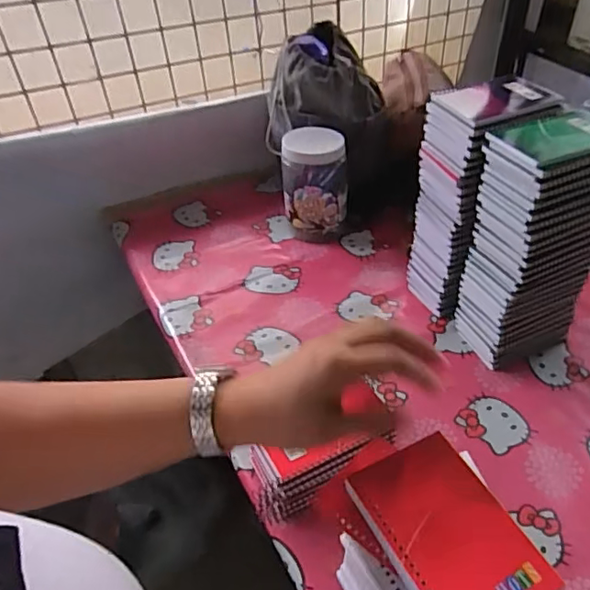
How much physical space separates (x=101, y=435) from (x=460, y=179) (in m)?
0.471

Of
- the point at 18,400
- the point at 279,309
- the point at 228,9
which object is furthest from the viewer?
the point at 228,9

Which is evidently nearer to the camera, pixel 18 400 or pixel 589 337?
pixel 18 400

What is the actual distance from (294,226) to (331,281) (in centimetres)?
13.6

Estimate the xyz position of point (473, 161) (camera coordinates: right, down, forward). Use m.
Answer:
(0.202, -0.146, 0.613)

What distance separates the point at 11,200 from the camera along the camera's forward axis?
958 mm

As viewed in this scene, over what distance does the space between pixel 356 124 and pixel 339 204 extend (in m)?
0.128

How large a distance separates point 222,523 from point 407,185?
0.824 m

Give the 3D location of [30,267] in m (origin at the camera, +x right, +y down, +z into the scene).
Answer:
(-0.429, -0.037, 0.987)

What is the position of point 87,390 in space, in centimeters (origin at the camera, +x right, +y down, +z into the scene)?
(-13.9, 6.8, 39.4)

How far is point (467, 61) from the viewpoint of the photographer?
123.1cm

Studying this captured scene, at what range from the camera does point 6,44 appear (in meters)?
0.861

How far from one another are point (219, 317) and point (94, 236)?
345 mm

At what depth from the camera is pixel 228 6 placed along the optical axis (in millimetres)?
972

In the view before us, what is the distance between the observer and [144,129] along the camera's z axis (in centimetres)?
99.4

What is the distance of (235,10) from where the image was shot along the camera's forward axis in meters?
0.979

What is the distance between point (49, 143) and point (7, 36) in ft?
0.493

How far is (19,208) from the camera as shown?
0.965 meters

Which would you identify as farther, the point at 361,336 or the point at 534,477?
the point at 534,477

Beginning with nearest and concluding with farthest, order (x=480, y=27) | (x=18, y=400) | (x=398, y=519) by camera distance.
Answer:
(x=398, y=519), (x=18, y=400), (x=480, y=27)

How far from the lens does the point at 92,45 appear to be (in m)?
0.908

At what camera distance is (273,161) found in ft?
3.592

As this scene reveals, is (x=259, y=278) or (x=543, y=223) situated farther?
(x=259, y=278)
